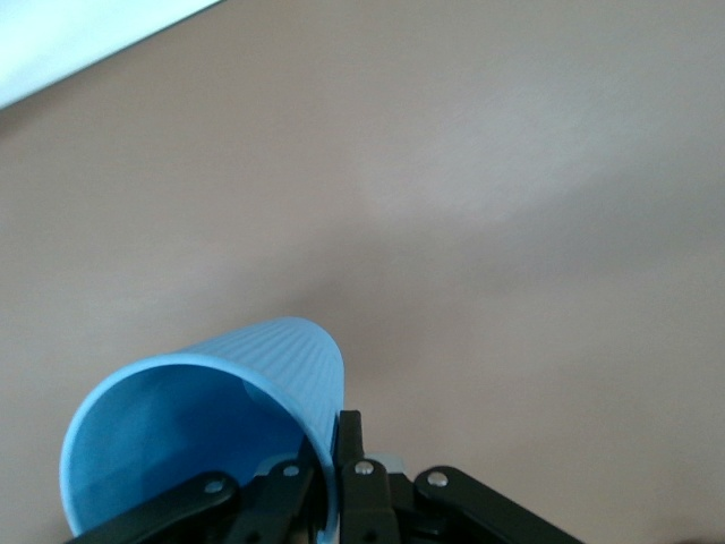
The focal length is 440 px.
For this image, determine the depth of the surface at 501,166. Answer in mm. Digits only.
366

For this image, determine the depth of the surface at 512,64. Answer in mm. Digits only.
352

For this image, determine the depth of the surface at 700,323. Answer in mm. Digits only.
365

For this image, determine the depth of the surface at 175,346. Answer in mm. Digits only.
430

